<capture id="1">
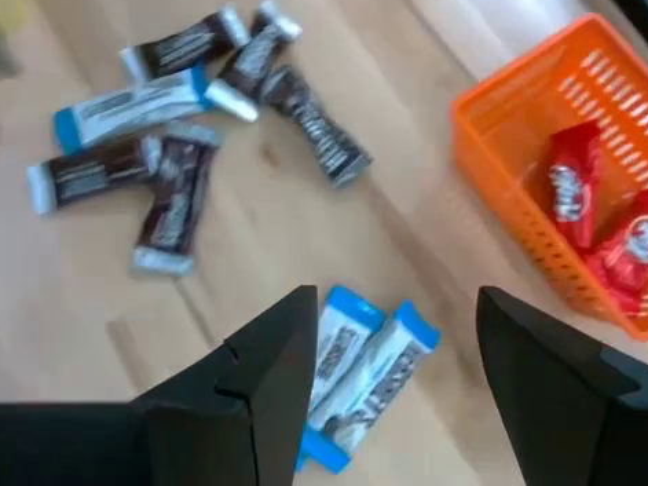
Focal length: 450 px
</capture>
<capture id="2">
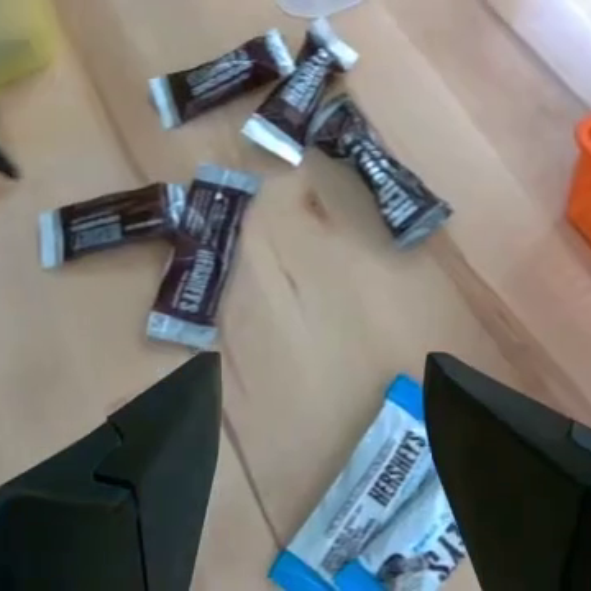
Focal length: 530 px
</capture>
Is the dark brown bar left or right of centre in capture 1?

Left

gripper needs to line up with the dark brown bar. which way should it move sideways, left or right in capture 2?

Right

